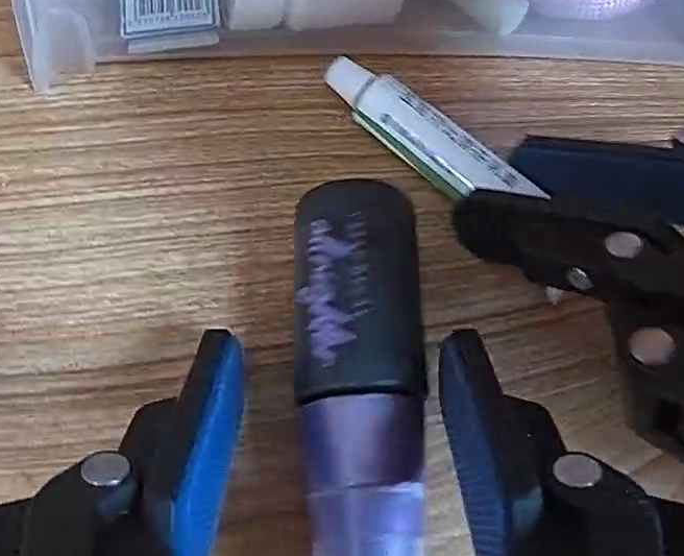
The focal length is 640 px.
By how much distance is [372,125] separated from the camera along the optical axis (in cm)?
14.7

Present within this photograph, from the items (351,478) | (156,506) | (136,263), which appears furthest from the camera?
(136,263)

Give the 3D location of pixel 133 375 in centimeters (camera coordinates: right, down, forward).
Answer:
(-4.3, 2.1, 12.8)

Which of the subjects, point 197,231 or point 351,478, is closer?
point 351,478

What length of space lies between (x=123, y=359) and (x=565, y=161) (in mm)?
112

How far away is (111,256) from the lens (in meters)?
0.139

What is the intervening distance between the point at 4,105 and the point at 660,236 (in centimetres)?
16.3

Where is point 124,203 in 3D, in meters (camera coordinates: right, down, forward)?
(-0.052, -0.017, 0.146)

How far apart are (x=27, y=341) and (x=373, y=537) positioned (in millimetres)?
81

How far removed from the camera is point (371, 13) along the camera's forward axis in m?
0.166

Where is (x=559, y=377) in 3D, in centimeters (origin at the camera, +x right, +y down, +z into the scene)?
(5.1, 2.4, 14.3)

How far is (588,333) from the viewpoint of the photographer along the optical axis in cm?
15.1

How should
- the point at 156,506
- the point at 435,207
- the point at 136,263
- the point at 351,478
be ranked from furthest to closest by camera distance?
the point at 435,207, the point at 136,263, the point at 351,478, the point at 156,506

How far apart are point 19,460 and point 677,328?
0.405ft

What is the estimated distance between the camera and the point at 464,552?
0.396 feet

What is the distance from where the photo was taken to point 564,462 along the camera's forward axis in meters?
0.082

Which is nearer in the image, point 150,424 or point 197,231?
point 150,424

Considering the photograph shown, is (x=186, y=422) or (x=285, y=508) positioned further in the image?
(x=285, y=508)

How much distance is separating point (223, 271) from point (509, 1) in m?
0.113

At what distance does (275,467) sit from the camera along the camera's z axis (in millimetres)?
124

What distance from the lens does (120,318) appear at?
132 mm

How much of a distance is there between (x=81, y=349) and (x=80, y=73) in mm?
82

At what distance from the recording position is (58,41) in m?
0.148
